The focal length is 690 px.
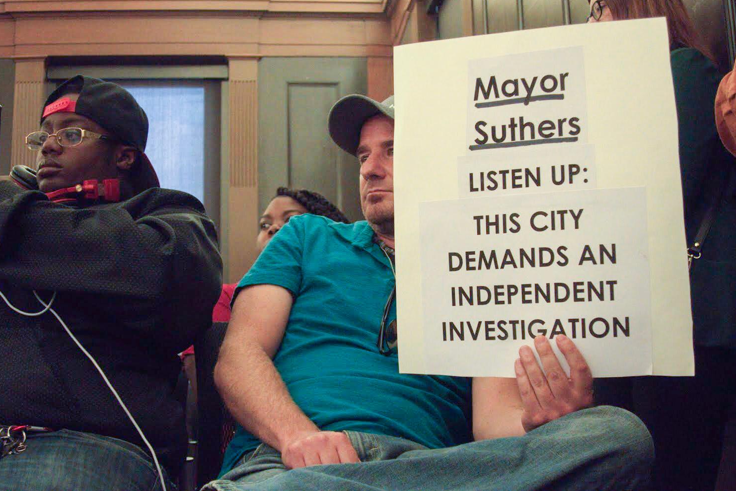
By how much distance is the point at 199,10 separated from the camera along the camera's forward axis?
4.89 m

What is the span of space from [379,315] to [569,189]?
56 centimetres

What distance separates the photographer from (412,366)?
0.99 meters

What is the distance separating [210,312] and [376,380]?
0.38 metres

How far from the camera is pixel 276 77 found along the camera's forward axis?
494 cm

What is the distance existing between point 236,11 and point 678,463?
173 inches

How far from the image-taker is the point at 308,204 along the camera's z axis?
3229mm

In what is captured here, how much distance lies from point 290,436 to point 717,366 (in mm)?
832

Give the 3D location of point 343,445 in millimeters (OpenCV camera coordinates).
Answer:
(-39, 326, 1118)

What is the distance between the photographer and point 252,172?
4809 millimetres

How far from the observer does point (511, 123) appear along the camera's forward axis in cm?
99

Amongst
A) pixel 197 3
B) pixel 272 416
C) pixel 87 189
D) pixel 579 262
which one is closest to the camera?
pixel 579 262

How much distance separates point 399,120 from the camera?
1.05 meters

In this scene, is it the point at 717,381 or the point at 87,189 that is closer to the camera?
the point at 717,381

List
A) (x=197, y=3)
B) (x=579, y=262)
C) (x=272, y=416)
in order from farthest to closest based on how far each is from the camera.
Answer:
(x=197, y=3) > (x=272, y=416) > (x=579, y=262)

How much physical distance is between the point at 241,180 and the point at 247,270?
2.07 ft

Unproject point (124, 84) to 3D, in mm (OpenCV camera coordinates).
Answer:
(-1767, -1167, 4978)

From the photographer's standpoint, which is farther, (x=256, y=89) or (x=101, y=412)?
(x=256, y=89)

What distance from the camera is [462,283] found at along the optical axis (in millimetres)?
984

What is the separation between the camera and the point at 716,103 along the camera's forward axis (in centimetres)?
119

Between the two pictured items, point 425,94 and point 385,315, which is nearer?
point 425,94

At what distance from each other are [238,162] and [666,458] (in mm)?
3879

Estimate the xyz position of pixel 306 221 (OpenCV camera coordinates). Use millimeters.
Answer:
(-143, -55, 1588)
